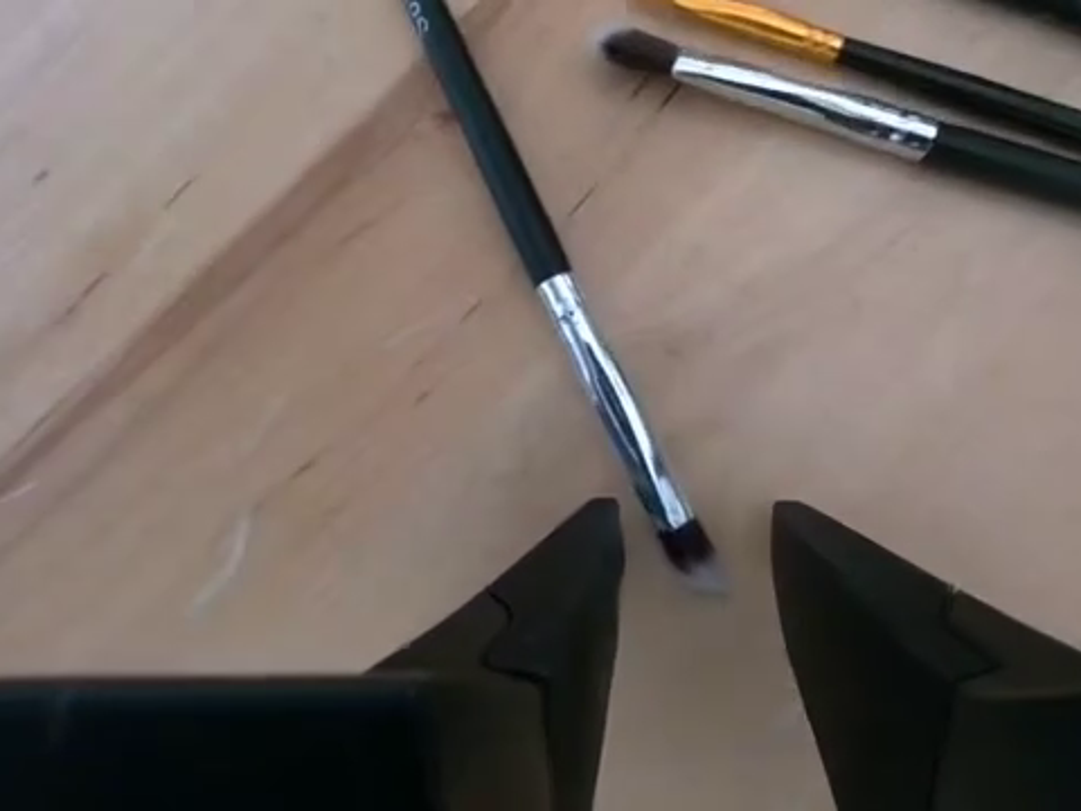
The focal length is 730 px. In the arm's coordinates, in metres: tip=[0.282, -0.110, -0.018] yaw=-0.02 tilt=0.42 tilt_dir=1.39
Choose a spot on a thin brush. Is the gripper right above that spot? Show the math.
Thin brush: at (1079, 131)
Spot straight below the gripper: (699, 539)
Offset right in the image ≈ 0.055 m
Offset up in the image ≈ 0.060 m
Image right, in the arm's axes = (cos(yaw), sin(yaw)) = (cos(-0.02), sin(-0.02)) = (1.000, -0.020)
Image up, in the arm's axes = (-sin(yaw), cos(yaw)) = (0.020, 1.000)
Move = offset right · image right + offset up · image up = 0.055 · (1.000, -0.020) + 0.060 · (0.020, 1.000) = (0.056, 0.059) m
Target = tip + move = (0.282, -0.110) + (0.056, 0.059) = (0.338, -0.051) m
Distance to move = √(0.056² + 0.059²) = 0.081 m
Lined up (within 0.02 m)? 0.081 ≥ 0.02, so no
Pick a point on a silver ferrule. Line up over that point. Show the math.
Silver ferrule: at (593, 361)
Spot straight below the gripper: (699, 539)
Offset right in the image ≈ -0.016 m
Offset up in the image ≈ 0.027 m
Image right, in the arm's axes = (cos(yaw), sin(yaw)) = (cos(-0.02), sin(-0.02)) = (1.000, -0.020)
Image up, in the arm's axes = (-sin(yaw), cos(yaw)) = (0.020, 1.000)
Move = offset right · image right + offset up · image up = -0.016 · (1.000, -0.020) + 0.027 · (0.020, 1.000) = (-0.015, 0.027) m
Target = tip + move = (0.282, -0.110) + (-0.015, 0.027) = (0.267, -0.083) m
Distance to move = √((-0.015)² + 0.027²) = 0.031 m
Lined up already (within 0.02 m)? 0.031 ≥ 0.02, so no
